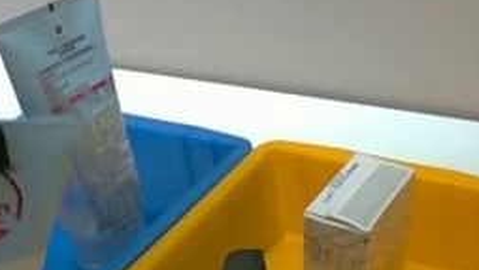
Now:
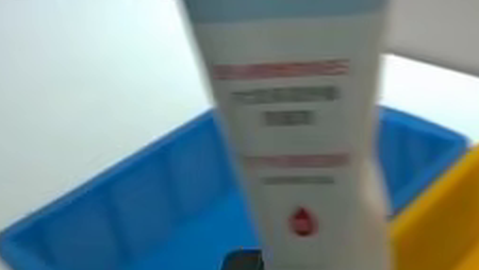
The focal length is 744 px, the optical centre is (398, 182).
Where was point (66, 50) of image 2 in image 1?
out of view
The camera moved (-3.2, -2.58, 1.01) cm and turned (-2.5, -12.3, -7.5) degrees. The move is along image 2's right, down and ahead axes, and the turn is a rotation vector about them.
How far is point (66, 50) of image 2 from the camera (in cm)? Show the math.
In image 1: out of view, so can't triangulate
Depth by eye ≈ 76.3 cm
